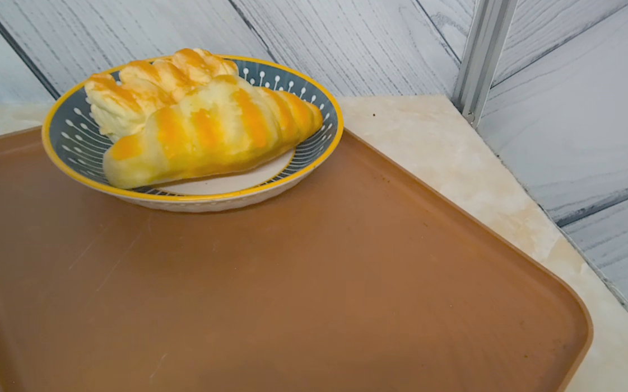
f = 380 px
How do the spot at pixel (573, 119) and the spot at pixel (99, 207) compare, which is closer to the camera?
Answer:
The spot at pixel (99, 207)
Is the spot at pixel (253, 386) at a shallower depth than the spot at pixel (324, 128)?
Answer:
Yes
Distance, the spot at pixel (573, 119) to the spot at pixel (176, 372)?
Answer:
378 mm
